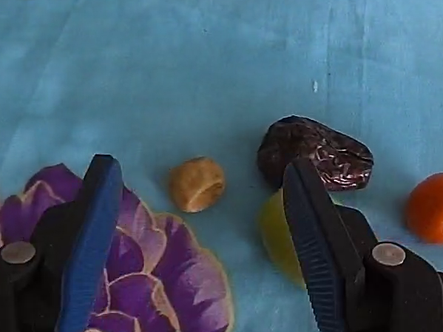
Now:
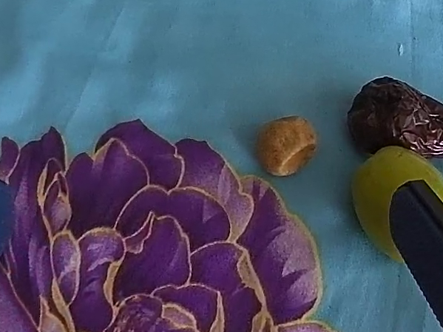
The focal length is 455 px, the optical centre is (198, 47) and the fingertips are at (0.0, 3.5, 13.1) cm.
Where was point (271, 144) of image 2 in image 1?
[178, 184]
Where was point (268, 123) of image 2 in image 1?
[179, 164]
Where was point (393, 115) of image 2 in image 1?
[296, 154]
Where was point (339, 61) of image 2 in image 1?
[252, 102]
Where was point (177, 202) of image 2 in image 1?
[95, 238]
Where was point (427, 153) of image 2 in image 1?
[335, 187]
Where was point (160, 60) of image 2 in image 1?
[82, 108]
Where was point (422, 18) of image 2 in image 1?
[339, 53]
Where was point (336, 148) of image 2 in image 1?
[247, 186]
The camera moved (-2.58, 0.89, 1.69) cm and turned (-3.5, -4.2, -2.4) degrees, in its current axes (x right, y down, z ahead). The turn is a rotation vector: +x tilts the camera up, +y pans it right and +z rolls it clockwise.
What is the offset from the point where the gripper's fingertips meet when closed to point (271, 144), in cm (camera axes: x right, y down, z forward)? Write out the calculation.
Match in image 1: (178, 184)
Lens distortion: small
With the camera's turn undone = (178, 184) rotated by (3.5, 4.2, 2.4) degrees = (206, 154)
Shift in x = 206 − 271 = -65 px
Pixels from centre = 206 − 198 = 8 px
Depth = (focal length × move right − pixels from centre × move ahead) / shift = (455 × (-2.58) − 8 × 1.69) / (-65) = (-1173.9 − 13.52) / (-65) = -1187.42 / (-65) = 18.3 cm
Right of the camera = (x − centre x) × depth / focal length = (271 − 198) × 18.3 / 455 = 2.9 cm
Down from the camera = (y − centre y) × depth / focal length = (144 − 47) × 18.3 / 455 = 3.9 cm
From the fingertips = (right, down, depth) − fingertips = (2.9, 3.9, 18.3) − (0.0, 3.5, 13.1) = (2.9, 0.4, 5.2) cm
Between the fingers? no
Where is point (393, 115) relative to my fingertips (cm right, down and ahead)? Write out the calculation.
Match in image 1: (296, 154)
Lens distortion: too large to triangulate
Depth by eye ≈ 17.6 cm
Right of the camera ≈ 8.2 cm
Down from the camera ≈ 2.8 cm
From the fingertips = (right, down, depth) − fingertips = (8.2, 2.8, 17.6) − (0.0, 3.5, 13.1) = (8.2, -0.7, 4.5) cm
Between the fingers? no
